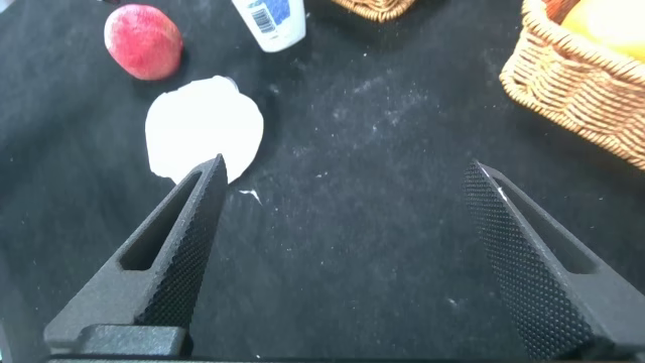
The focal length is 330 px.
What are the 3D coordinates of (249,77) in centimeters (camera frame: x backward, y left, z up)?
(-32.6, 7.1, 10.7)

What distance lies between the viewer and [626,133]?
0.637 feet

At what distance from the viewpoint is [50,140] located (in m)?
0.383

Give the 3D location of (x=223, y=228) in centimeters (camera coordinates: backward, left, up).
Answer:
(-27.7, 8.2, -3.7)

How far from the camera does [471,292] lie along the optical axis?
20.8cm

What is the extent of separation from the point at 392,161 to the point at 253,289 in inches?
5.73

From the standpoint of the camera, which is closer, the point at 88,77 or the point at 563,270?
the point at 563,270

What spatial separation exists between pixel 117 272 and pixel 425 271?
190mm

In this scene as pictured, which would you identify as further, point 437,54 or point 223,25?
point 223,25

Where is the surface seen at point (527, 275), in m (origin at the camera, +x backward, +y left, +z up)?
(-0.088, -0.056, -0.025)

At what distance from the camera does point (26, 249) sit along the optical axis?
335 mm

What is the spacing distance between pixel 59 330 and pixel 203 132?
23.1cm

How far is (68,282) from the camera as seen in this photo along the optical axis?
30.4cm

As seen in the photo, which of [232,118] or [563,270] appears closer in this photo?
[563,270]

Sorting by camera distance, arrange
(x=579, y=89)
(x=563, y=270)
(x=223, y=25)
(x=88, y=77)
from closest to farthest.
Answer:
(x=563, y=270) → (x=579, y=89) → (x=223, y=25) → (x=88, y=77)

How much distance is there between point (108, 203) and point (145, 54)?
0.151m

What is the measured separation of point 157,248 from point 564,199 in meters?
0.237

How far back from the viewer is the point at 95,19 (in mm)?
445

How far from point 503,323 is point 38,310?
1.282 feet

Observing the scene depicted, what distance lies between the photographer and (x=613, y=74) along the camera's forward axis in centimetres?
17.0

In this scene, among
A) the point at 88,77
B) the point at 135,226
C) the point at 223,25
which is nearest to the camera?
the point at 135,226

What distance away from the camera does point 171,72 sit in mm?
349

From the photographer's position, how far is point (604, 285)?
0.075 metres
